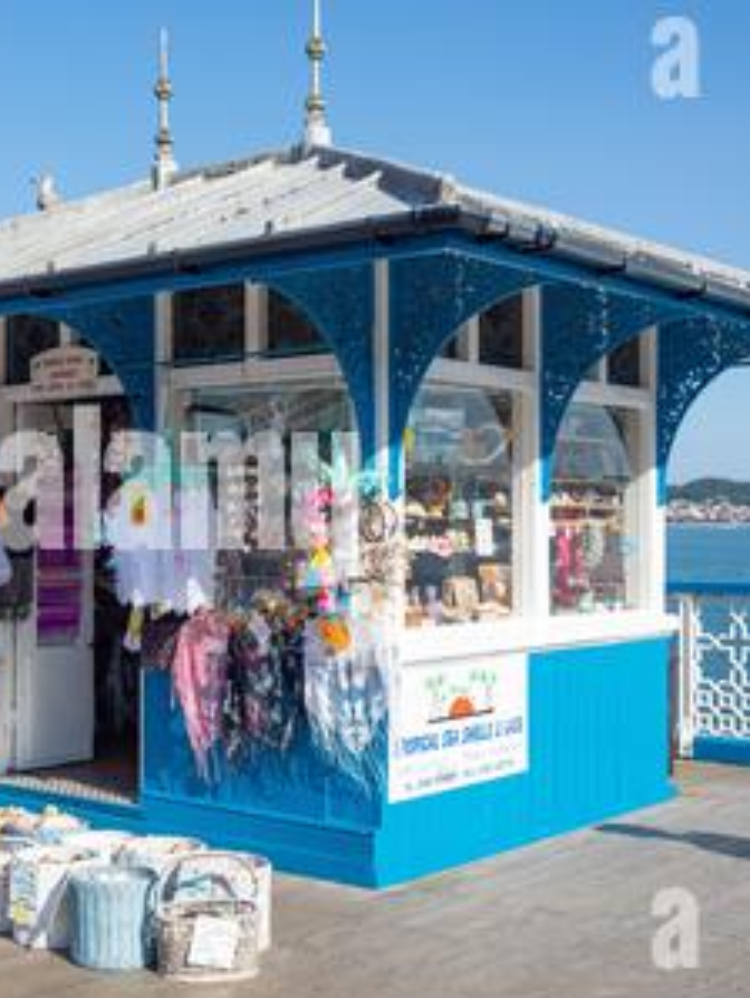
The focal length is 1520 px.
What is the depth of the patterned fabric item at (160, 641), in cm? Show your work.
Edges: (169, 612), (151, 668)
Actual span ≈ 27.7 cm
Apparent span = √((169 − 151)² + (668 − 612)²) = 59 px
Depth = focal length × actual span / apparent span = 1520 × 27.7 / 59 = 713.6 cm
